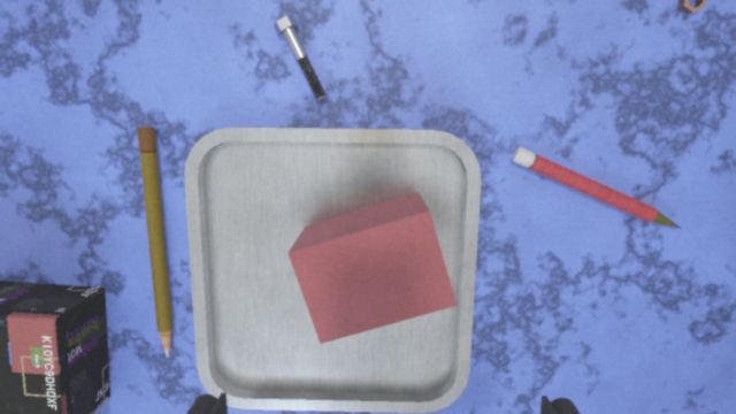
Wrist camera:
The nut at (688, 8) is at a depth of 20.4 centimeters.
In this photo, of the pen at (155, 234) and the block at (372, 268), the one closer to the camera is the block.
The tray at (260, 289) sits 23.5 centimeters from the camera.
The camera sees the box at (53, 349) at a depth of 20.4 centimeters.
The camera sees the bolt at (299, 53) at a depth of 20.8 centimeters.
